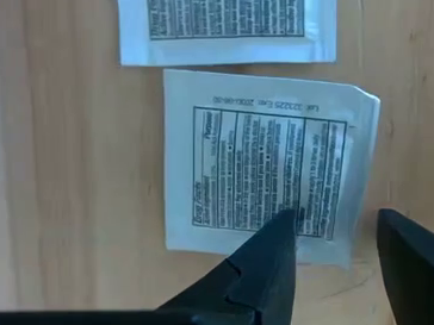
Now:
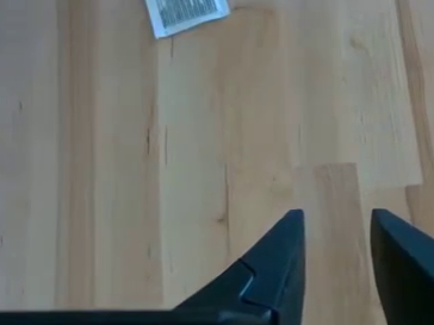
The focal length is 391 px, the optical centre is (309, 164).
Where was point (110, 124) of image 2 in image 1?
[127, 127]
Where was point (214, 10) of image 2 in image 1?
out of view
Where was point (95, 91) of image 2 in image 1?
[89, 27]
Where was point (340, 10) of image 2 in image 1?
out of view
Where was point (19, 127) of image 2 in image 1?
out of view
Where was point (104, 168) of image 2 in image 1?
[115, 232]
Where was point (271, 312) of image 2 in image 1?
on the gripper
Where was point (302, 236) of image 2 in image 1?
on the gripper
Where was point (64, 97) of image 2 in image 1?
[9, 30]
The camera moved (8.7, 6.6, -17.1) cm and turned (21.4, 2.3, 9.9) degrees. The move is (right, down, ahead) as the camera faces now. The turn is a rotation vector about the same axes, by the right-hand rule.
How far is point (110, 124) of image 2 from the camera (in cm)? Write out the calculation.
Same point in image 1: (127, 127)
Lens distortion: small
Without the rotation = (127, 127) rotated by (-21.4, -2.3, -9.9) degrees = (107, 313)
Shift in y = 313 - 124 = 189 px
Pixels from centre = 313 - 164 = 149 px
Depth = (focal length * move down - pixels from centre * move ahead) / shift = (391 * 6.6 - 149 * (-17.1)) / 189 = (2580.6 - (-2547.9)) / 189 = 5128.5 / 189 = 27.1 cm
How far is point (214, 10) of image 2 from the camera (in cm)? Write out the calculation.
Same point in image 1: out of view, so can't triangulate
Depth by eye: about 28.7 cm
